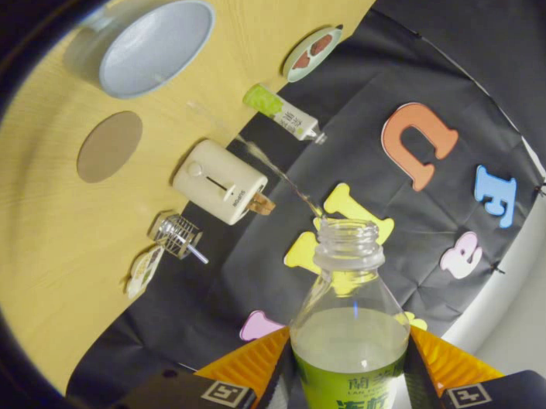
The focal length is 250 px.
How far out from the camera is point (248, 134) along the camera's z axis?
2.352 feet

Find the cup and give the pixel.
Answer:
[154, 47]

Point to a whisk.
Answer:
(176, 236)

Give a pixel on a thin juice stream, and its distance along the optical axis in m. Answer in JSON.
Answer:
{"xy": [273, 166], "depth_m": 0.734}

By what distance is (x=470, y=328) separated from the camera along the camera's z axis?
95.5cm

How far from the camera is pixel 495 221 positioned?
2.681ft

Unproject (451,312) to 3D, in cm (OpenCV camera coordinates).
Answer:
(85.2, 63.1, 89.7)

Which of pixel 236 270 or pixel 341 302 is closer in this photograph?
pixel 341 302

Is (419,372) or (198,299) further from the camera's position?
(198,299)

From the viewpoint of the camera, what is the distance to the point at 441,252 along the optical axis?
832 mm

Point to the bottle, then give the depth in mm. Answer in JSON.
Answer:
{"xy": [351, 343], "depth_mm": 87}

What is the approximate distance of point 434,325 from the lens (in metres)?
0.897

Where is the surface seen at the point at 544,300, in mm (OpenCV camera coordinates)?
(1600, 673, 700)

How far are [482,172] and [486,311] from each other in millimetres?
1025

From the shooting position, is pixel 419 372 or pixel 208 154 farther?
pixel 208 154

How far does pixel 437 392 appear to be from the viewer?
4.7 cm

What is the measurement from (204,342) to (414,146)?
46.93 inches

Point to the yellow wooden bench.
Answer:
(44, 251)

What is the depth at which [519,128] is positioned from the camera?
665mm

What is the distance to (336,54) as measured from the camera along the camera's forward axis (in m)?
0.653

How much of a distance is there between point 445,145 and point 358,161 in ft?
1.205

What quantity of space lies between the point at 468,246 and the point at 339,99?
35.31 inches
